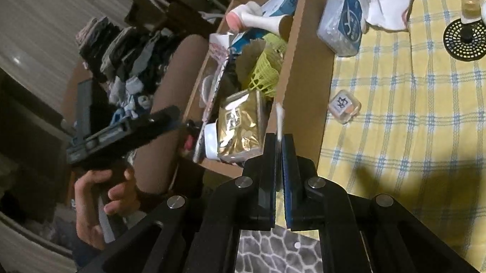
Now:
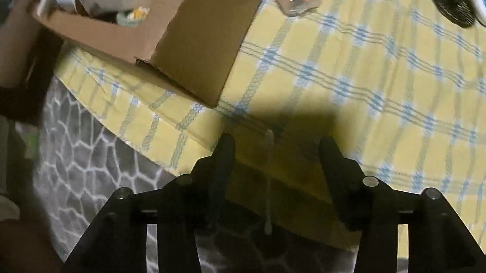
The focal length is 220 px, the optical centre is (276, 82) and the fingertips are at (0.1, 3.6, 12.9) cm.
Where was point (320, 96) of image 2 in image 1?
[368, 172]
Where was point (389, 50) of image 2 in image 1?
[410, 124]
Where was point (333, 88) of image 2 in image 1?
[375, 165]
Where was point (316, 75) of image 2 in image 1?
[364, 159]
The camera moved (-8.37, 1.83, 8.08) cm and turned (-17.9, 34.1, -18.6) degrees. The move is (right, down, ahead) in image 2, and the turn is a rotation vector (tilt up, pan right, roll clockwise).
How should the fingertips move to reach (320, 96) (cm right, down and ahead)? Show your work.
Match in image 1: (368, 172)
Lens distortion: too large to triangulate
Estimated depth ≈ 13.5 cm
Right of the camera = (x - centre x) × depth / focal length = (320 - 276) × 13.5 / 220 = 2.7 cm
Down from the camera = (y - centre y) × depth / focal length = (96 - 82) × 13.5 / 220 = 0.9 cm
Offset = (right, down, depth) - fingertips = (2.7, 0.9, 13.5) - (0.1, 3.6, 12.9) = (2.6, -2.7, 0.6) cm
Is that point where the fingertips would close? no
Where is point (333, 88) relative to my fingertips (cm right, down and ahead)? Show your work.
Match in image 1: (375, 165)
Lens distortion: too large to triangulate
Estimated depth ≈ 13.6 cm
Right of the camera = (x - centre x) × depth / focal length = (333 - 276) × 13.6 / 220 = 3.5 cm
Down from the camera = (y - centre y) × depth / focal length = (88 - 82) × 13.6 / 220 = 0.4 cm
Offset = (right, down, depth) - fingertips = (3.5, 0.4, 13.6) - (0.1, 3.6, 12.9) = (3.4, -3.2, 0.7) cm
Is that point where the fingertips would close? no
